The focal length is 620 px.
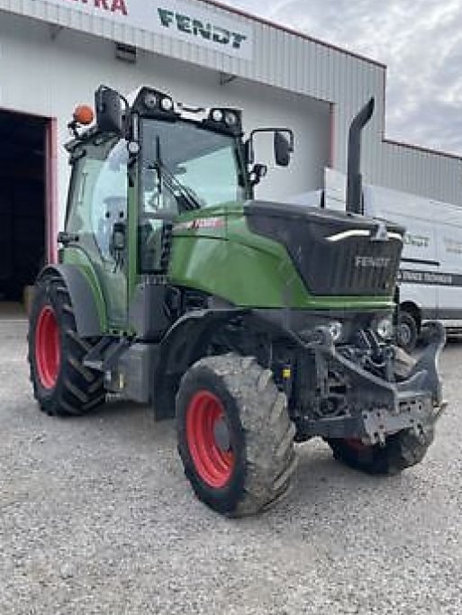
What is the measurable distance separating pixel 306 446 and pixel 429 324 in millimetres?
1364

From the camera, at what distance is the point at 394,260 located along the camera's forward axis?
12.7 feet

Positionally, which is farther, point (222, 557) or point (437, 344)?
point (437, 344)

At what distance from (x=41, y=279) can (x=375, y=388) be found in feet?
11.4

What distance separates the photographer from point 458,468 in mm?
4347

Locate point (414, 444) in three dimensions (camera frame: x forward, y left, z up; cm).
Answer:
(377, -111, -83)

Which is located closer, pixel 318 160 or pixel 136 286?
pixel 136 286

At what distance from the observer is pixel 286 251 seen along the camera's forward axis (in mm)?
3437

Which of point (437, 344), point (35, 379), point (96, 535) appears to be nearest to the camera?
point (96, 535)

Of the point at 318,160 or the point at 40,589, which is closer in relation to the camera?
the point at 40,589

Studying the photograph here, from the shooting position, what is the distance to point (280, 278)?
3452 mm

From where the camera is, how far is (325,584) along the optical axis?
2699 millimetres

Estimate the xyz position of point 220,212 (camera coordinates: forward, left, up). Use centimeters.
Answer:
(374, 6, 57)

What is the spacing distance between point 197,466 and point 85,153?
302 centimetres

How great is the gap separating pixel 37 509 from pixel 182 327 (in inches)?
52.4

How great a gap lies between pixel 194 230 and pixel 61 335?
1797mm

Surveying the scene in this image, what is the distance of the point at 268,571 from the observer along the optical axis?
111 inches

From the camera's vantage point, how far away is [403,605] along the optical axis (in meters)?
2.54

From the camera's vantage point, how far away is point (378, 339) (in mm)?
3803

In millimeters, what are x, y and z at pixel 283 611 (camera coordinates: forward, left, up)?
(2481, -210, -1223)

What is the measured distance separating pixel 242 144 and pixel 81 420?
2.66 metres

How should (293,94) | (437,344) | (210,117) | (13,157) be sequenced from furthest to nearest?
(13,157), (293,94), (210,117), (437,344)

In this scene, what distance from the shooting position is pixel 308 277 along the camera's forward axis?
3455 millimetres
